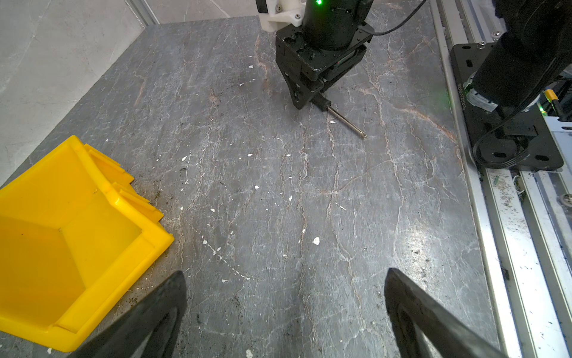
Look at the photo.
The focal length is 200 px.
The camera is separated from the bin seen at (92, 247) by 26.4cm.
Along the camera's viewing axis, the counter seen at (278, 201) is 25.0cm out.
In this image, the depth of the surface at (141, 305) is roughly 7.2cm.
The image puts the surface at (217, 83) at a depth of 39.3cm.
